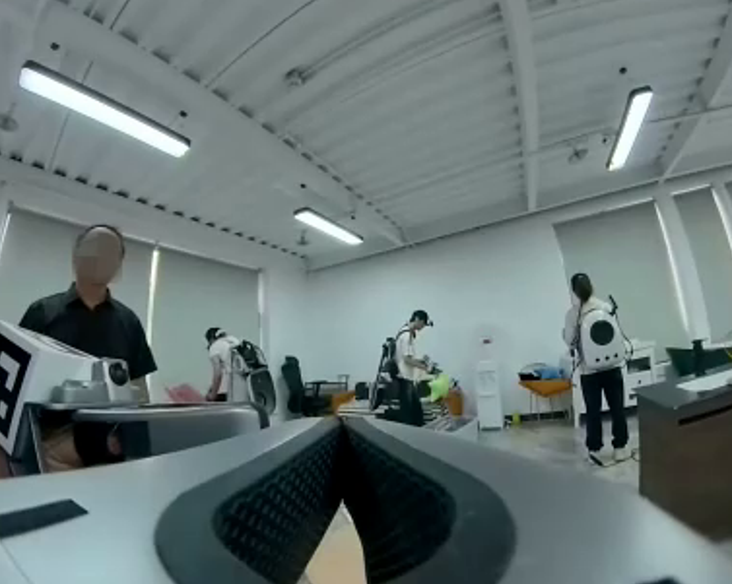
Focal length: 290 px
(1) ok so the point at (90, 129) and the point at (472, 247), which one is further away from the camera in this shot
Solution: the point at (472, 247)
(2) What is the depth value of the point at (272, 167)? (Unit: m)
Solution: 2.52 m
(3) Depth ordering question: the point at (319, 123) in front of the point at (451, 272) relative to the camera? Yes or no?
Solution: yes
